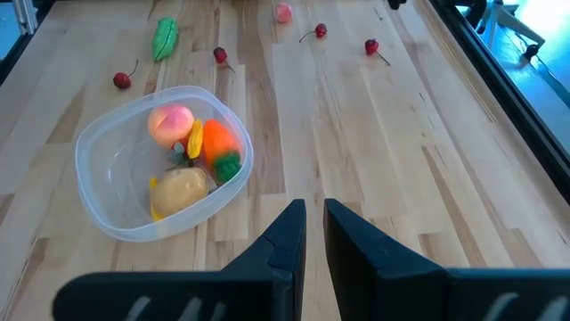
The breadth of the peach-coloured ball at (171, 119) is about 5.2 centimetres.
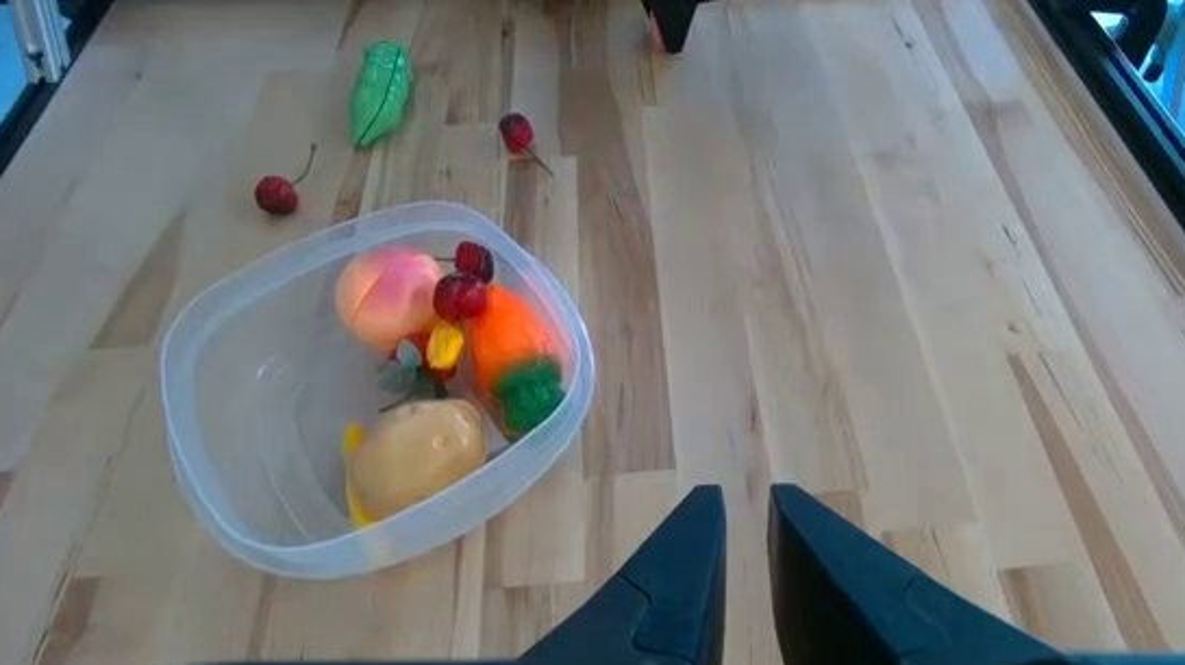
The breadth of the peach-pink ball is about 4.5 centimetres.
